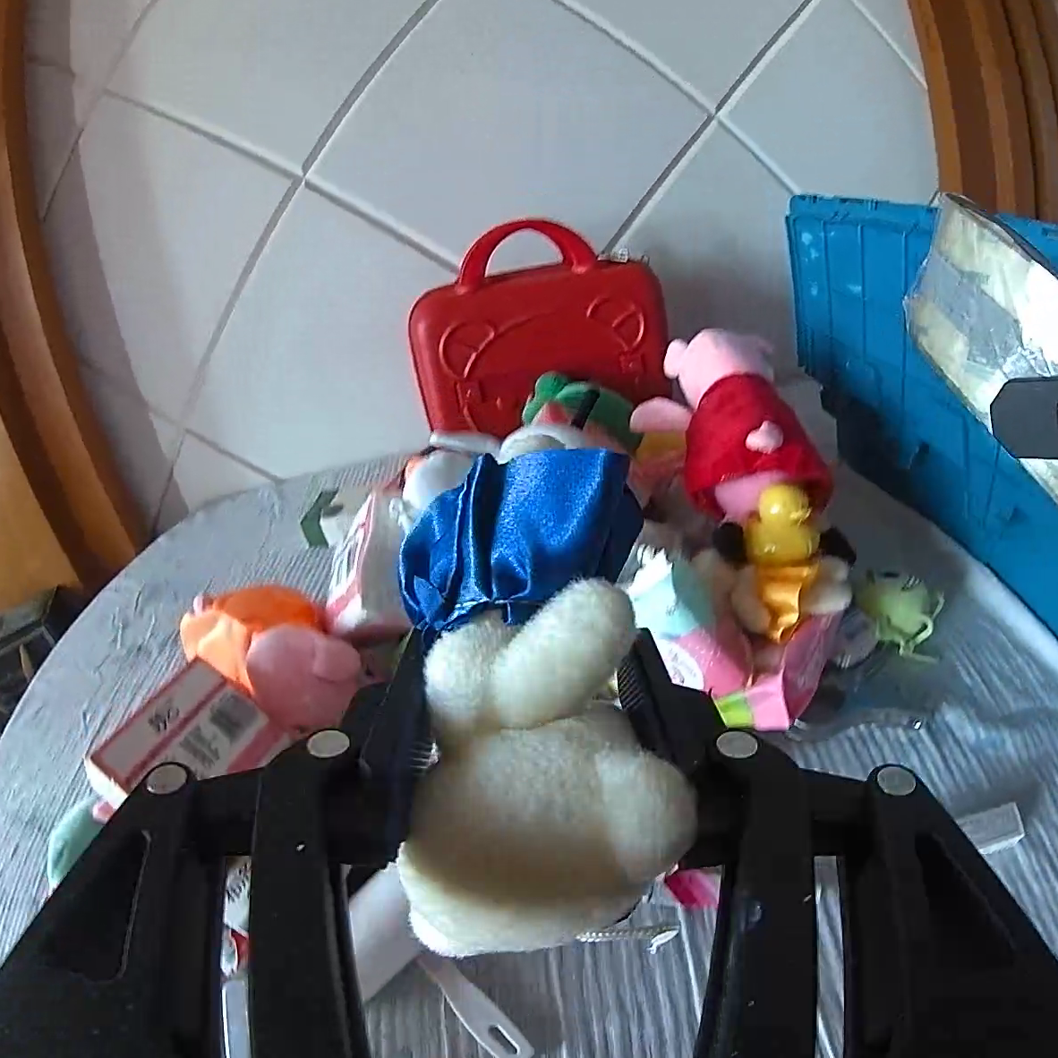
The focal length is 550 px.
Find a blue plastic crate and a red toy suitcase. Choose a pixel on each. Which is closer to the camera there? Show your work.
Blue plastic crate: at (918, 457), depth ≈ 39.0 cm
Red toy suitcase: at (590, 320), depth ≈ 57.0 cm
Comparison: 39.0 < 57.0
Closer: blue plastic crate
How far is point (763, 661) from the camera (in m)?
0.29
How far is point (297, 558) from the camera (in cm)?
60.1
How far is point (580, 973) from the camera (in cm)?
20.4
